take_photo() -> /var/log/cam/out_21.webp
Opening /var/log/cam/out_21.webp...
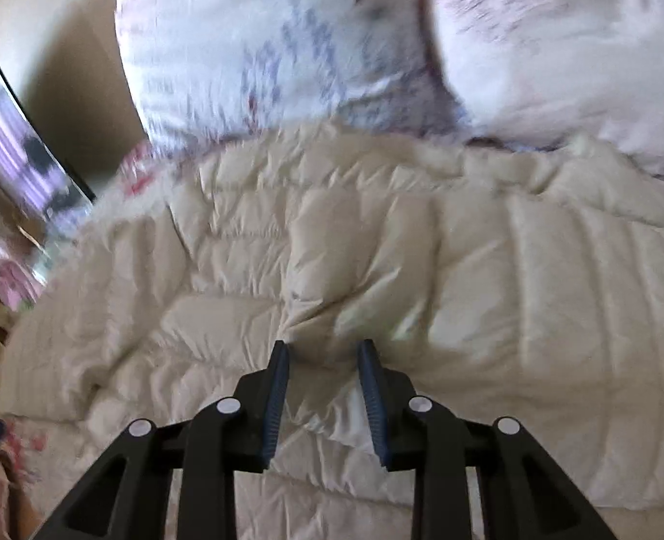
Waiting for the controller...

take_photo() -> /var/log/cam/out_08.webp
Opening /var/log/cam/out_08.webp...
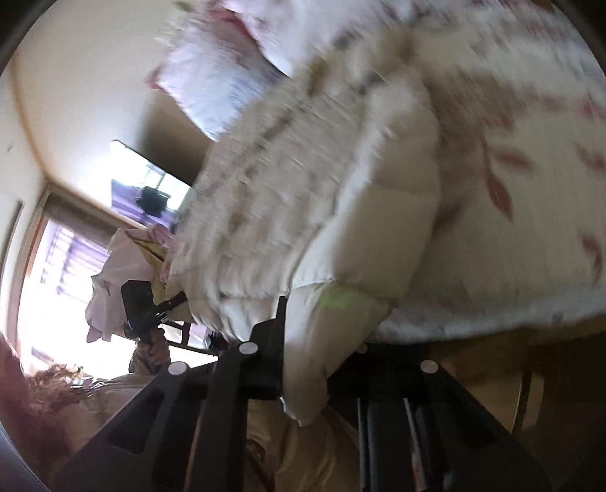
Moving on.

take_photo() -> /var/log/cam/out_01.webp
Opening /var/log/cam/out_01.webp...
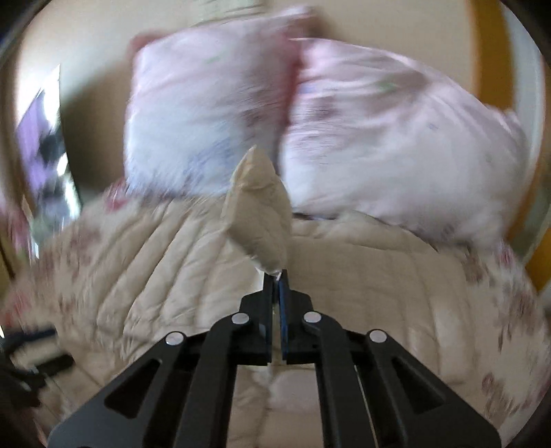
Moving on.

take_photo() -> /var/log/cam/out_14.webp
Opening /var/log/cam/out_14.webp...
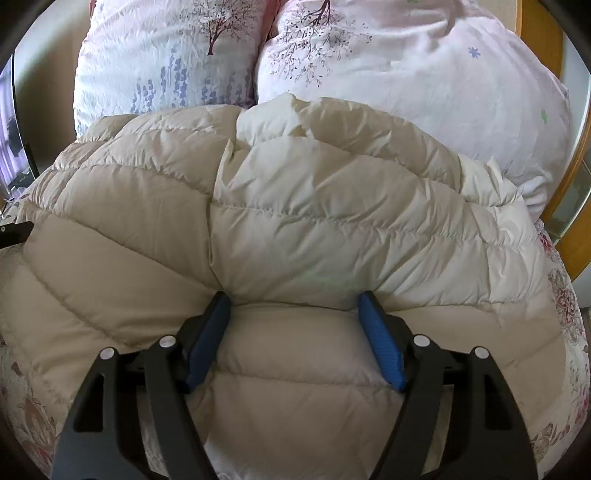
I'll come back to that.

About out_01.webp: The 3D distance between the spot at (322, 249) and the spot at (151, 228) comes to 259 mm.
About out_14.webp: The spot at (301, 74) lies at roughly 192 mm from the camera.
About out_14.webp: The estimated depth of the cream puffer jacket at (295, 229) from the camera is 104 mm.
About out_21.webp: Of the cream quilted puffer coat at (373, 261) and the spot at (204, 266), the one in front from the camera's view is the cream quilted puffer coat at (373, 261).
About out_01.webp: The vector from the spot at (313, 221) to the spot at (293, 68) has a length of 271 mm.
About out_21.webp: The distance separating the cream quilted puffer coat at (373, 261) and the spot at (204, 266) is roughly 120 mm.
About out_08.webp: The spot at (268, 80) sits 497 mm from the camera.
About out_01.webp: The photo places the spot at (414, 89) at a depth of 238 mm.
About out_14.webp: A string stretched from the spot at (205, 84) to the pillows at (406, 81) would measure 225 mm.
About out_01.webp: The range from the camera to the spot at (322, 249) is 282 mm.
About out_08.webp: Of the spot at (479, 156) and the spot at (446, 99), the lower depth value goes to the spot at (479, 156).
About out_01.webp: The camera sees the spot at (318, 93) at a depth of 289 mm.
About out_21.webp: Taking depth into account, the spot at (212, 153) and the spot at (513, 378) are 349 mm apart.
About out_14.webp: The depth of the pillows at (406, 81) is 167 mm.
